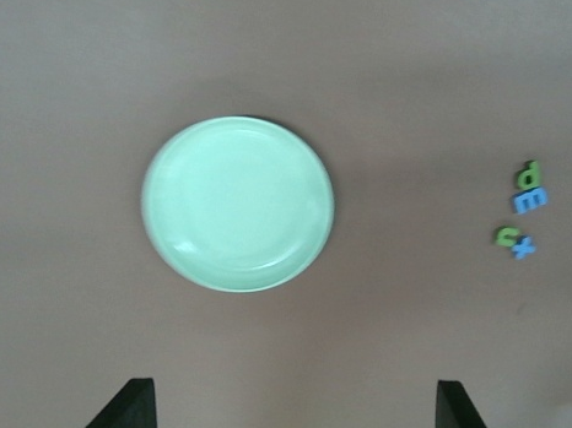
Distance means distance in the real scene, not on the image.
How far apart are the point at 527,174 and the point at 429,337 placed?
0.796ft

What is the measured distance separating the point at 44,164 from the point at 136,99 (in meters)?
0.12

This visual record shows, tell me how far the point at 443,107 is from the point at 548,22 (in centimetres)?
14.1

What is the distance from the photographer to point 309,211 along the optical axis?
0.54 meters

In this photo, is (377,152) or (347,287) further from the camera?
(347,287)

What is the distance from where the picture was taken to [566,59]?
505 millimetres

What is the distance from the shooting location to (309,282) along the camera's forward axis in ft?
1.91

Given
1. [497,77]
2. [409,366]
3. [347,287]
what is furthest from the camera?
[409,366]

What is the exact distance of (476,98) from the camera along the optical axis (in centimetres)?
51.7

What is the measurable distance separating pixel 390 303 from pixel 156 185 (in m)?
0.32

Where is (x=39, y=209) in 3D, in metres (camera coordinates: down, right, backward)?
(-0.005, -0.270, -0.547)

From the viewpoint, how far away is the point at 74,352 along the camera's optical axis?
60.5 centimetres

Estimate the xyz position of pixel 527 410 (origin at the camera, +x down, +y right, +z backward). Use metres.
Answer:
(0.288, 0.352, -0.657)

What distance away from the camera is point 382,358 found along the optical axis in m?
0.62

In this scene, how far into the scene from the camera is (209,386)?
627 mm

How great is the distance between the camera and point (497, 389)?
0.64 metres

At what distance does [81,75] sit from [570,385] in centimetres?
74.4

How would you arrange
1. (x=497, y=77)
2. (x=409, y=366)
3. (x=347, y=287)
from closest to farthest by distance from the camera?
(x=497, y=77)
(x=347, y=287)
(x=409, y=366)

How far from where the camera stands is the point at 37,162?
53.0 centimetres

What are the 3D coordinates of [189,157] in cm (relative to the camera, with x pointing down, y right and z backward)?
(-6.1, -10.3, -52.5)

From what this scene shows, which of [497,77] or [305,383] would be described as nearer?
[497,77]

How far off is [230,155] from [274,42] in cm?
12.6

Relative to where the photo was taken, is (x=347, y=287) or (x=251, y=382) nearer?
(x=347, y=287)
